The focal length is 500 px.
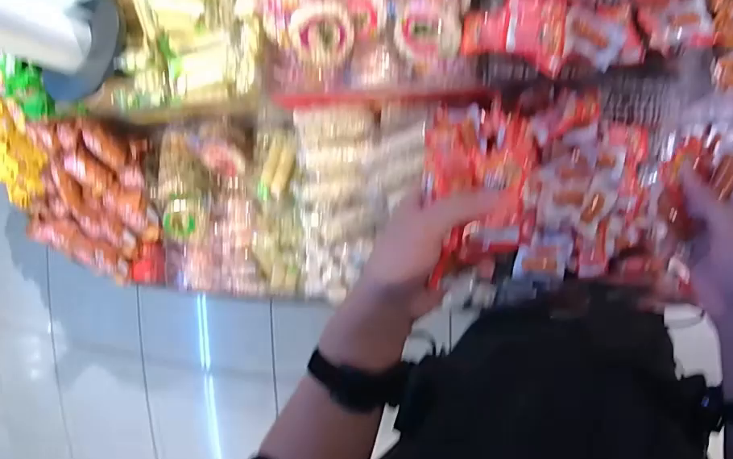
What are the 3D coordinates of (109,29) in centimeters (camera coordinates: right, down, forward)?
(-37.9, -27.6, 60.4)

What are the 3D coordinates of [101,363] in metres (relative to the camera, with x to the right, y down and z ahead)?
(-1.111, 0.556, 1.798)

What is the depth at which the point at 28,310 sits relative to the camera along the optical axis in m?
1.933

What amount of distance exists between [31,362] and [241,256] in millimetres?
1866

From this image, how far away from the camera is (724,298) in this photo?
30.7 centimetres

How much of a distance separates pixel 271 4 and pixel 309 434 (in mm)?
473

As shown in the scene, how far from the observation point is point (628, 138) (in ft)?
1.831

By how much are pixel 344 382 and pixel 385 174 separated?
1.086 feet

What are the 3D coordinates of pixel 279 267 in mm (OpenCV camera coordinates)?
(-144, 62, 811)

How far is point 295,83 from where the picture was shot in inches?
24.51

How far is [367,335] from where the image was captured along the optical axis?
1.177 feet

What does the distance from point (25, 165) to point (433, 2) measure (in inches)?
34.91

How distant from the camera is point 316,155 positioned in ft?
2.301

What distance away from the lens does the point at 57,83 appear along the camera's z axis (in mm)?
634

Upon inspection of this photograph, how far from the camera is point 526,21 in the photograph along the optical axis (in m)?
0.482

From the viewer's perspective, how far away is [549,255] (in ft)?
2.017
